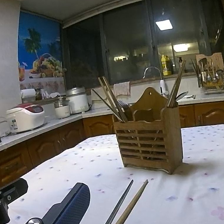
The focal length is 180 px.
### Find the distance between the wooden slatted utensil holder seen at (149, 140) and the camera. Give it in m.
That's 0.370 m.

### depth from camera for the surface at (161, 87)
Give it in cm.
180.2 cm, roughly.

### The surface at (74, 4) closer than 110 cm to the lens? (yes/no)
no

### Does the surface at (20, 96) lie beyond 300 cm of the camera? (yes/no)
no

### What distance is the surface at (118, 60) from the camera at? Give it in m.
The surface at (118, 60) sits about 2.315 m away.

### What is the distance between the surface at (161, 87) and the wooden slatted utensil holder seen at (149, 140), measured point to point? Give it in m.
Best guess: 1.525 m.

